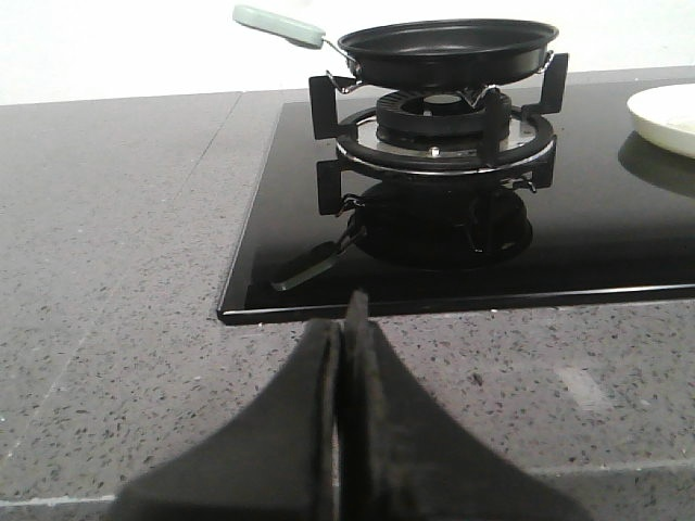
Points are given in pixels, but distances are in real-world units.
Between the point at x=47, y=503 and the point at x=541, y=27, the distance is 43.1 cm.
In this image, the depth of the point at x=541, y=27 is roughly 42.1 cm.
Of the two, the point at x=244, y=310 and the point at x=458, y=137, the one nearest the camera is the point at x=244, y=310.
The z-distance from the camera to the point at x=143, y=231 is 33.8 cm.
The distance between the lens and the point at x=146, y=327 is 24.6 cm.
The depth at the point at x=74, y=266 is 30.2 cm.
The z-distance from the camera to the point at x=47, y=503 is 16.7 cm.
